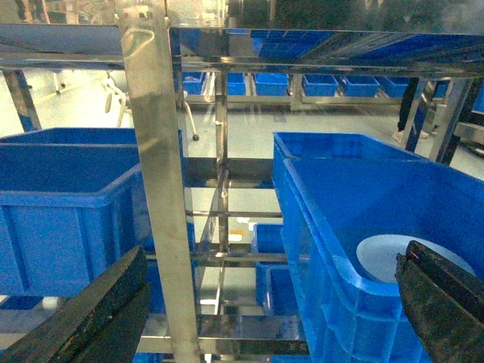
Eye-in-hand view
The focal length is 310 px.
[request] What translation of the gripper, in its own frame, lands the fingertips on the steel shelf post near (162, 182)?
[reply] Move 8.9cm to the left, 7.4cm down and 18.1cm forward.
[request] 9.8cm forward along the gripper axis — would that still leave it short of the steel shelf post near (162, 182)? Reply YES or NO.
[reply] YES
